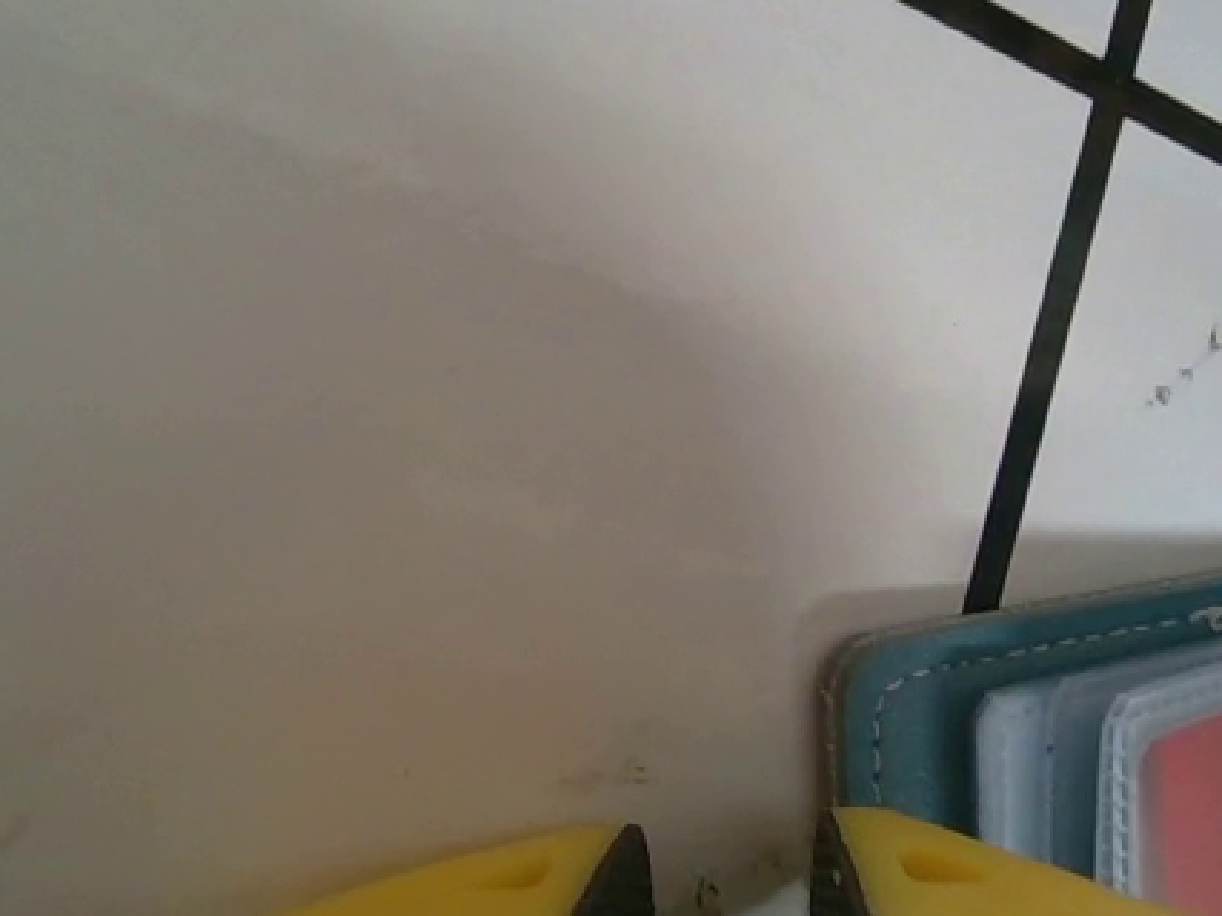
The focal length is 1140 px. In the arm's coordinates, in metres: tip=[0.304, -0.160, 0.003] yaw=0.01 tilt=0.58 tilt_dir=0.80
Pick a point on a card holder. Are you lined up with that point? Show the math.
Card holder: at (942, 682)
Going straight down, the gripper lands at: (718, 854)
Offset right in the picture: about 0.017 m
Offset up in the picture: about 0.015 m
Picture right, in the arm's axes = (cos(yaw), sin(yaw)) = (cos(0.01), sin(0.01)) = (1.000, 0.010)
Picture up, in the arm's axes = (-sin(yaw), cos(yaw)) = (-0.010, 1.000)
Move = offset right * picture right + offset up * picture up = 0.017 * (1.000, 0.010) + 0.015 * (-0.010, 1.000) = (0.017, 0.015) m
Target = tip + move = (0.304, -0.160) + (0.017, 0.015) = (0.321, -0.145) m
Distance to move = sqrt(0.017^2 + 0.015^2) = 0.023 m
Lined up (within 0.02 m)? 0.023 >= 0.02, so no
